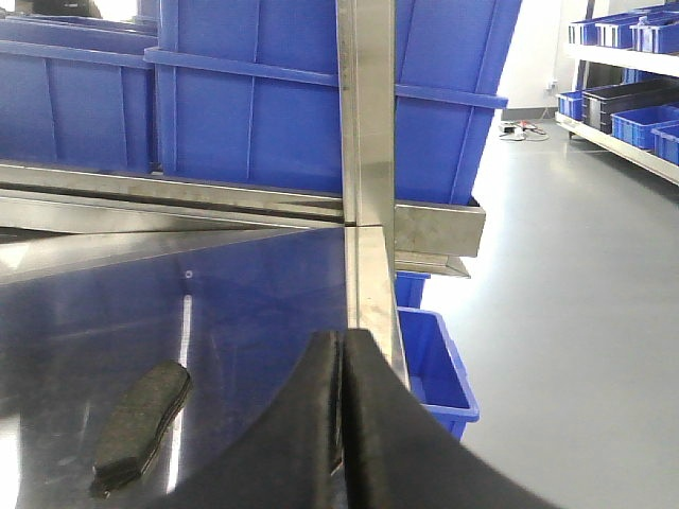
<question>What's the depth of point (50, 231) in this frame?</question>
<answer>67.7 cm</answer>
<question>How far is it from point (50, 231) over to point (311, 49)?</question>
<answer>40.5 cm</answer>
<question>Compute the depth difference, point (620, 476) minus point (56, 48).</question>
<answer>55.5 cm</answer>
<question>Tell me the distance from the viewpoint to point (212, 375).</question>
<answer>39.9 cm</answer>
